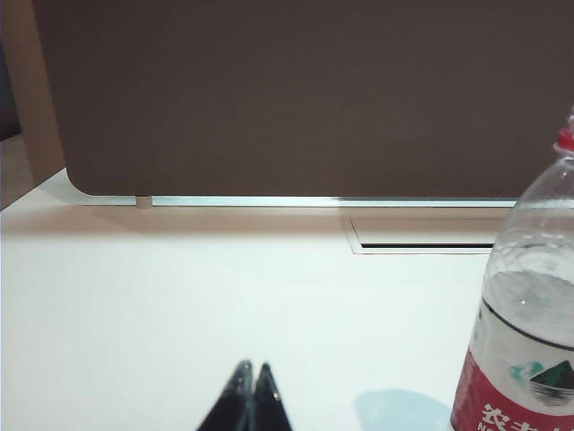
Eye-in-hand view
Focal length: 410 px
estimated depth of the surface at (330, 381): 32.2 cm.
the surface at (353, 50) depth estimate: 52.7 cm.
the surface at (413, 45) vs the bottle seen at (529, 314) farther: The surface at (413, 45).
